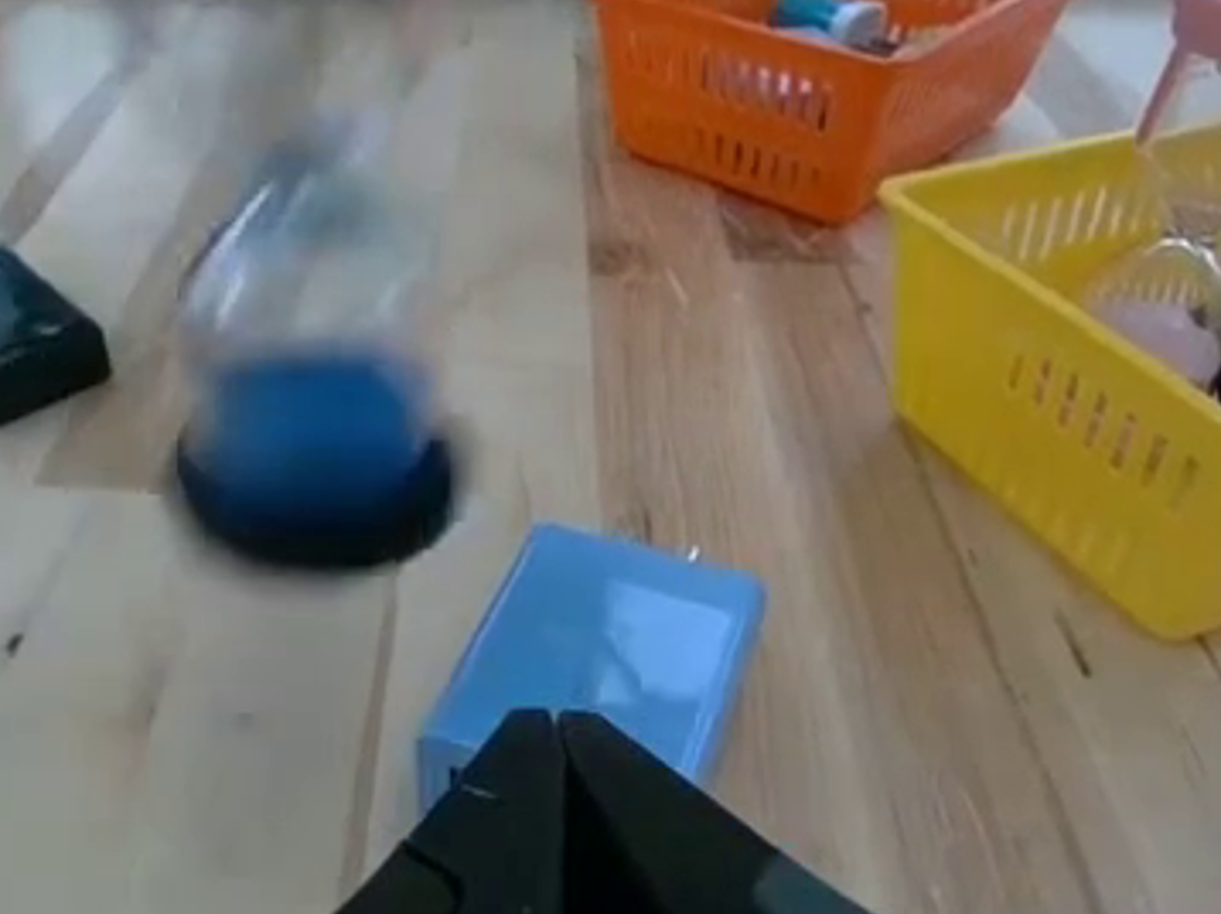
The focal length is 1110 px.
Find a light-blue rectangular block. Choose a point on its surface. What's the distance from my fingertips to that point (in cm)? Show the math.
Where the fingertips would meet: at (558, 757), depth ≈ 10.9 cm
Light-blue rectangular block: at (595, 659), depth ≈ 18.5 cm
Forward = object depth - fingertip depth = 18.5 - 10.9 = 7.6 cm
Right of the fingertips ≈ 1.3 cm
Down from the fingertips ≈ -0.3 cm
Total distance = √(forward² + right² + down²) = √(7.6² + 1.3² + (-0.3)²) = 7.7 cm
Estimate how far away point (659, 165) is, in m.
0.382
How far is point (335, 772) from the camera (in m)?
0.201
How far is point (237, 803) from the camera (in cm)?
19.6
